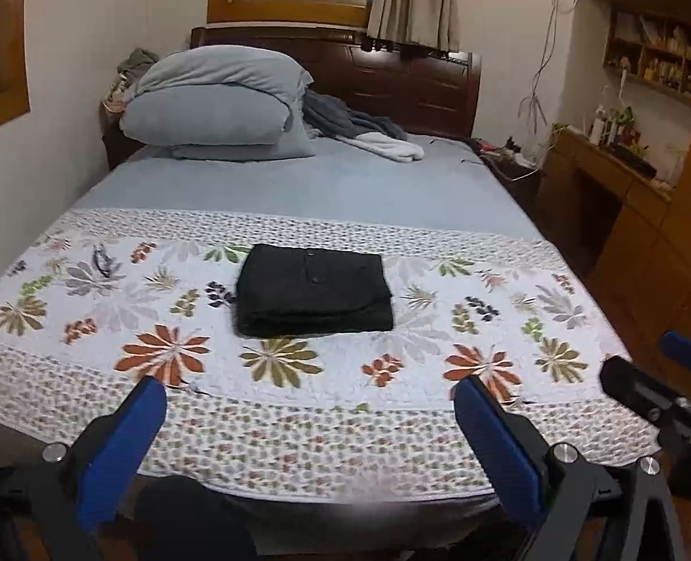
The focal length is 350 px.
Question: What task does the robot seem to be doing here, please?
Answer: It seems to be folding laundry on a bed.

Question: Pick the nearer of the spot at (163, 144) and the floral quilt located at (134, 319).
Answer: For the spot at (163, 144) versus the floral quilt located at (134, 319), closer to the camera is the floral quilt located at (134, 319).

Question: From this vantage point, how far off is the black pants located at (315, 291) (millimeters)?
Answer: The picture puts the black pants located at (315, 291) at a depth of 718 mm.

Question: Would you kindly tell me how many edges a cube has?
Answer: Twelve edges

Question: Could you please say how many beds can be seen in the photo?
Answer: There is one bed.

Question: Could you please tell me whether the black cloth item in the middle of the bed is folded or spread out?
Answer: It is folded.

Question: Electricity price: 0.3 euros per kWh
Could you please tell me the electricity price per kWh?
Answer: 0.3 euros per kWh

